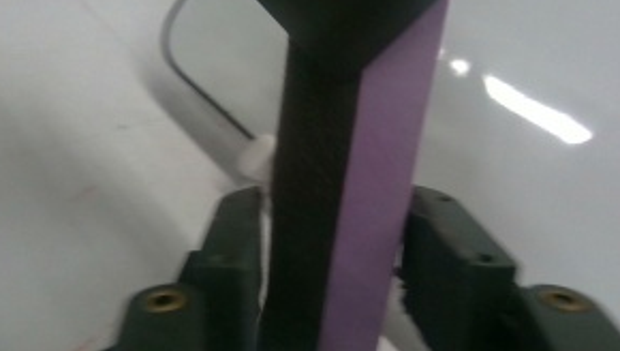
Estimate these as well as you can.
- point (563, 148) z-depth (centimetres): 17
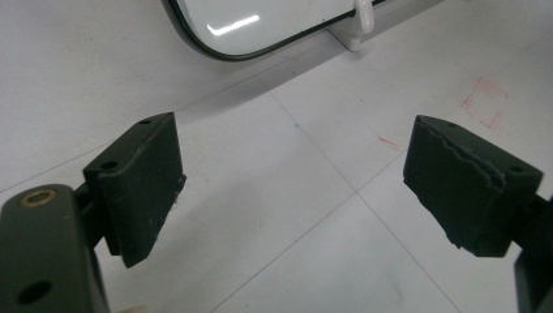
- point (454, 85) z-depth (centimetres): 21
